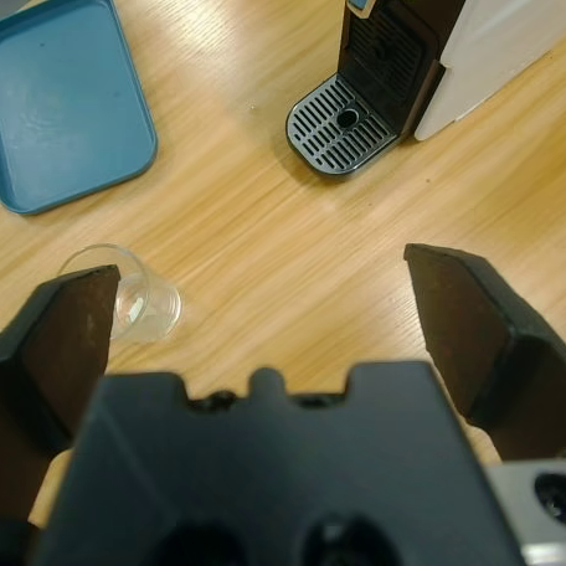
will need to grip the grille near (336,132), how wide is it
8.4 centimeters

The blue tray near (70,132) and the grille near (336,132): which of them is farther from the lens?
the blue tray

